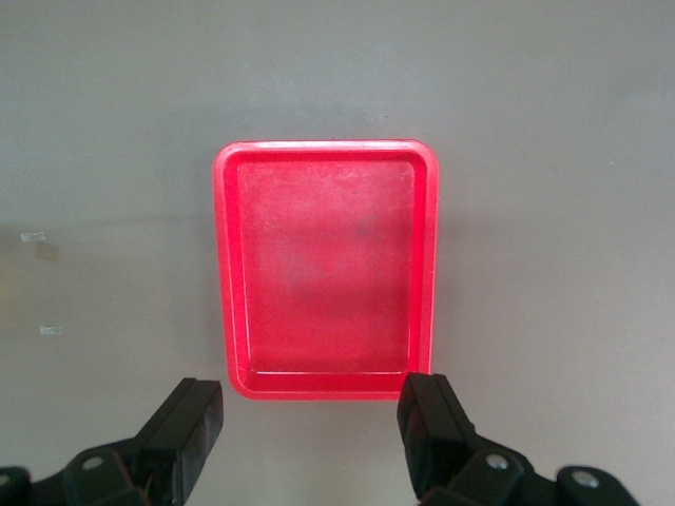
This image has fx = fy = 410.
* **the point at [54, 450] depth from viewpoint:** 60 cm
* **the point at [16, 161] observed depth:** 51 cm
* **estimated depth of the point at [484, 383]:** 56 cm
* **the point at [68, 53] depth from viewpoint:** 48 cm
* **depth at the point at [41, 169]:** 51 cm
